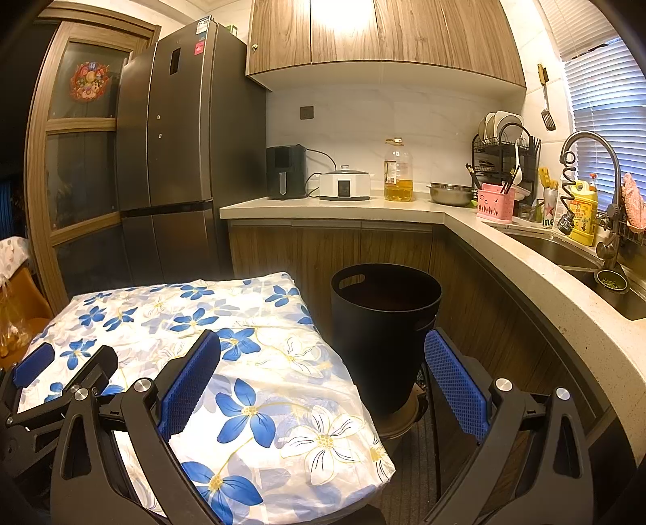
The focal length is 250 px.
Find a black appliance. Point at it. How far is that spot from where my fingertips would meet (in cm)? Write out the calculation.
Where the fingertips would meet: pixel (323, 333), depth ≈ 12.9 cm
Black appliance: pixel (286, 161), depth ≈ 126.7 cm
Forward = object depth − fingertip depth = 126.7 − 12.9 = 113.8 cm
Right of the fingertips ≈ -19.4 cm
Down from the fingertips ≈ -59.6 cm
Total distance = √(forward² + right² + down²) = √(113.8² + (-19.4)² + (-59.6)²) = 129.9 cm
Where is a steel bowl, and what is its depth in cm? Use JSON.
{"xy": [443, 194], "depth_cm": 116.5}
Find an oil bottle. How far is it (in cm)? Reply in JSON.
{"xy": [398, 162], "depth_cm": 116.6}
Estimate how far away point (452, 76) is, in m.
0.902
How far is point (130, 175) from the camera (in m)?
0.986
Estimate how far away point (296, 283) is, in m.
1.128
